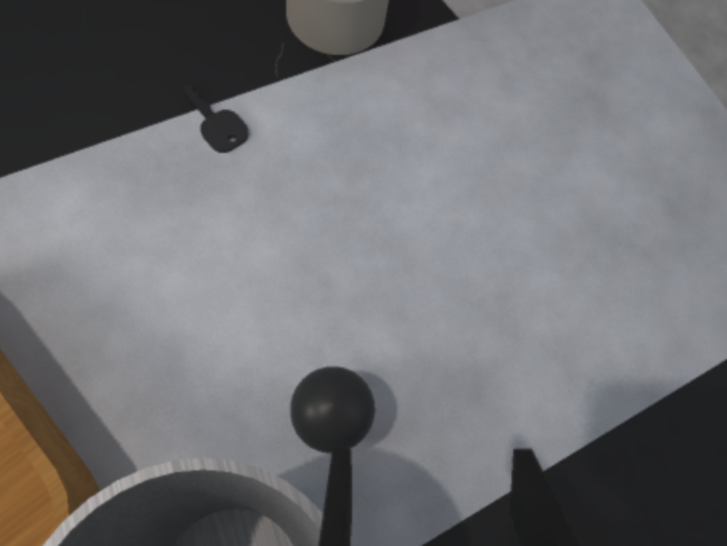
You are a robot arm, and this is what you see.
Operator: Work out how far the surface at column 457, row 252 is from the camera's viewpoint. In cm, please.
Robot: 29.0 centimetres
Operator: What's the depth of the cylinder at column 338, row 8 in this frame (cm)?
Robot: 29.3 centimetres
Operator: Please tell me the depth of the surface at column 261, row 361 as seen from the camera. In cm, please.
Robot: 26.1 centimetres
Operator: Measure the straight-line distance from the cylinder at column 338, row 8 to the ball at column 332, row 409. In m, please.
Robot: 0.198 metres
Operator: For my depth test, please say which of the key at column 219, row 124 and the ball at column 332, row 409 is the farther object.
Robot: The key
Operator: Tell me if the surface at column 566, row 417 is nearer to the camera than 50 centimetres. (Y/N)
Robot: Y
